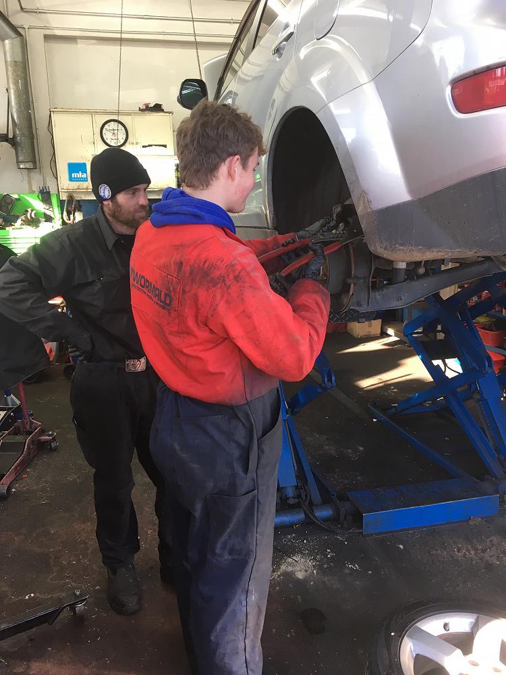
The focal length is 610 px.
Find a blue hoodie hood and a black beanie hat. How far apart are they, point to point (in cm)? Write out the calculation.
Blue hoodie hood: at (188, 211), depth ~ 170.4 cm
Black beanie hat: at (115, 173), depth ~ 236.0 cm
Offset in the image plane ~ 45.2 cm
Depth offset = 236.0 - 170.4 = 65.6 cm
Total distance = sqrt(offset in the image plane**2 + depth offset**2) = sqrt(45.2**2 + 65.6**2) = 79.7 cm
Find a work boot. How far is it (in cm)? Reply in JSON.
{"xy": [123, 589], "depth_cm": 249.1}
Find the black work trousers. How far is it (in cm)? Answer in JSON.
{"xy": [113, 453], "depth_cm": 243.3}
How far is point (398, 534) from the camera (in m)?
2.94
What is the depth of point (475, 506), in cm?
293.7
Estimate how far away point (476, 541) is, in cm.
287.9
